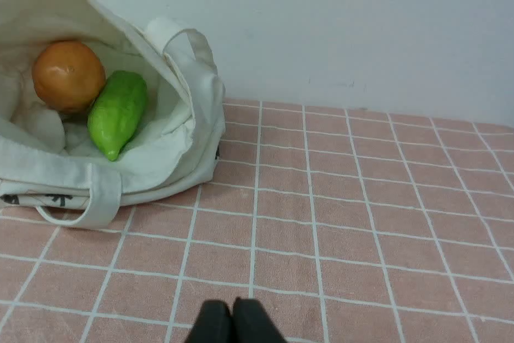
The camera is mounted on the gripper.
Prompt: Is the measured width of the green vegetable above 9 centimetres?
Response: no

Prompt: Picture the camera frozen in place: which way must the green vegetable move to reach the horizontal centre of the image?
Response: right

